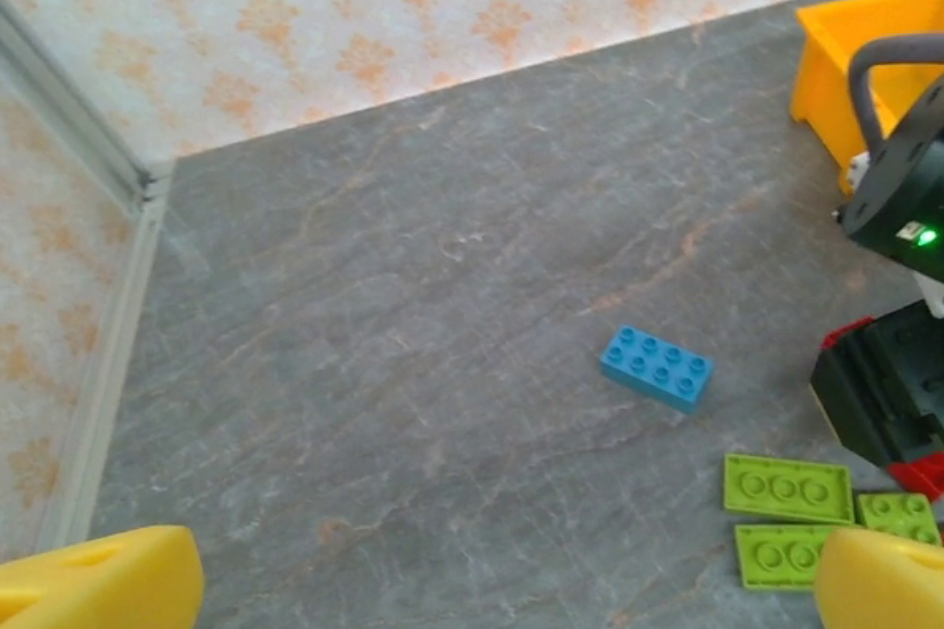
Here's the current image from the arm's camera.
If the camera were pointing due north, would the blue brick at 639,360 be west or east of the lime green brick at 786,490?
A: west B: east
A
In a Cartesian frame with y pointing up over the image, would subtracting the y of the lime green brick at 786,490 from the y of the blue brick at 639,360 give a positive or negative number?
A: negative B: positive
B
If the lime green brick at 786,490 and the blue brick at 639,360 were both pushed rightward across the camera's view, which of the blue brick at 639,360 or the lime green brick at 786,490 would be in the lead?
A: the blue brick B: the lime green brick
B
